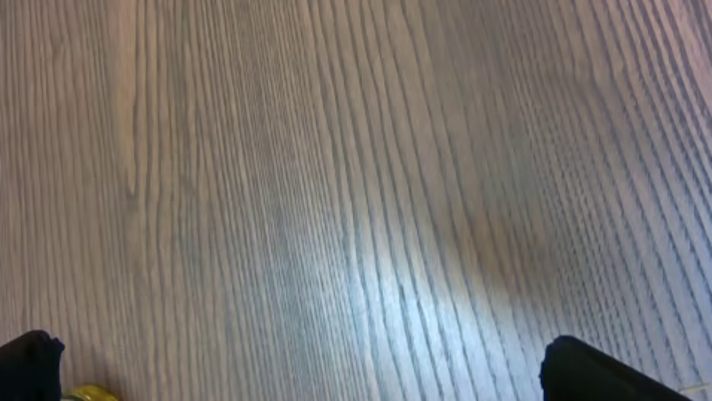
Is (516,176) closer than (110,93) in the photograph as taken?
Yes

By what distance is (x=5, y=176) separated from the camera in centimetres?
38.7

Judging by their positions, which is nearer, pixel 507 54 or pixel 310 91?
pixel 507 54

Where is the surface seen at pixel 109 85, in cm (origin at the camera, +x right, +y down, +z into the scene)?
(-19.7, -9.1, 36.5)

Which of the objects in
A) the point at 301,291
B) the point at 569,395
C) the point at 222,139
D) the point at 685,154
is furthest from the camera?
the point at 222,139

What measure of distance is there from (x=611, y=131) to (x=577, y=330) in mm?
109

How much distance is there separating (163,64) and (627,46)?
0.307 m

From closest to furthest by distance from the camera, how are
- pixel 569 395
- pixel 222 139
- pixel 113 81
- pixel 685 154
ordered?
1. pixel 569 395
2. pixel 685 154
3. pixel 222 139
4. pixel 113 81

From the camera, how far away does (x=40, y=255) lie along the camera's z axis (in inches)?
14.60

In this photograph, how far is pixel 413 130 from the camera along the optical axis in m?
0.302

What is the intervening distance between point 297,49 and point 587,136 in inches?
7.38

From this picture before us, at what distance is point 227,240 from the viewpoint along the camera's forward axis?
32.9cm

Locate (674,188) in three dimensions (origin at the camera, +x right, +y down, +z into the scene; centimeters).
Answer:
(16.5, -0.7, 26.6)

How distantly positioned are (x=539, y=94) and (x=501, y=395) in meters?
0.171

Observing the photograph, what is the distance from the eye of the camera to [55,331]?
1.187ft

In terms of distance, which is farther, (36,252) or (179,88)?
(36,252)

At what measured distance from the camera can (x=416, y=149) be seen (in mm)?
301

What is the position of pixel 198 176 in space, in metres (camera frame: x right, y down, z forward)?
(-0.113, -0.017, 0.338)

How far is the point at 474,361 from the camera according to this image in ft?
0.936

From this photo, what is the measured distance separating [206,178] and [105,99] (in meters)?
0.117

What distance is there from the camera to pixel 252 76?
33.2 centimetres

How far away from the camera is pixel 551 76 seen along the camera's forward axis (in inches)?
11.18

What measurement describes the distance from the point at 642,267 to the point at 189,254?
0.908ft
